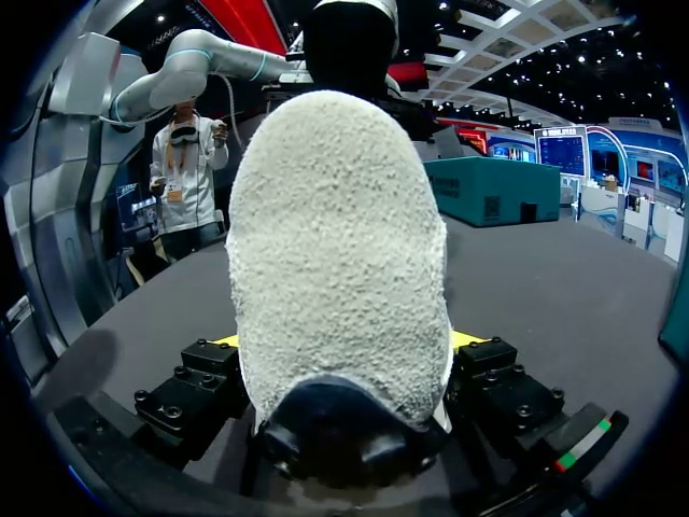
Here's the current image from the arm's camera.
Which is the more faraway one, pixel (x=225, y=260) or pixel (x=273, y=205)?
A. pixel (x=273, y=205)
B. pixel (x=225, y=260)
B. pixel (x=225, y=260)
Which is at less depth: pixel (x=297, y=259) or pixel (x=498, y=275)?
A. pixel (x=297, y=259)
B. pixel (x=498, y=275)
A. pixel (x=297, y=259)
Which sits further from the lens, pixel (x=511, y=388) or pixel (x=450, y=242)?
A. pixel (x=511, y=388)
B. pixel (x=450, y=242)
B. pixel (x=450, y=242)
I'd like the distance from the camera to pixel (x=263, y=266).
A. 0.092 m
B. 0.055 m
B. 0.055 m
